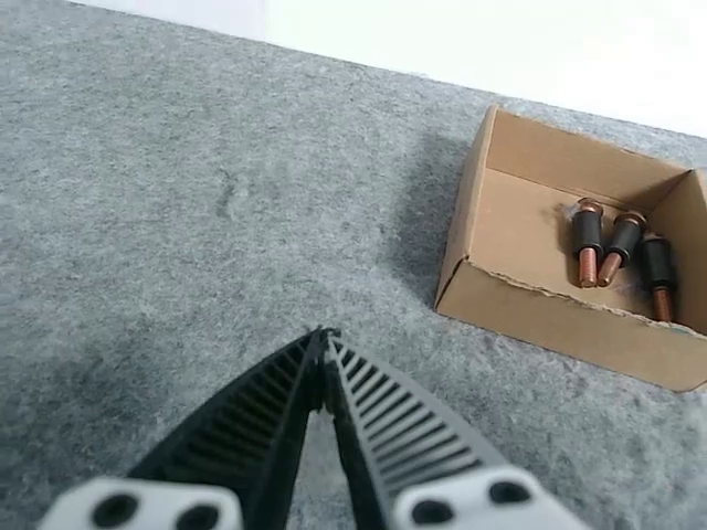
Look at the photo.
Please estimate how far the cardboard box located at (x=551, y=319) lies from the spot at (x=496, y=283).
37 mm.

Tell me the distance from the camera to the spot at (x=628, y=73).
436 mm.

Judging by depth only, is the spot at (x=620, y=162) nearer to the viewer than the cardboard box located at (x=551, y=319)? Answer yes or no.
No.

Is the spot at (x=551, y=194) farther from the camera than the spot at (x=180, y=243), or is it the other way around?
The spot at (x=551, y=194).

Is the spot at (x=496, y=283) or the spot at (x=308, y=261) the nearer one?
The spot at (x=496, y=283).

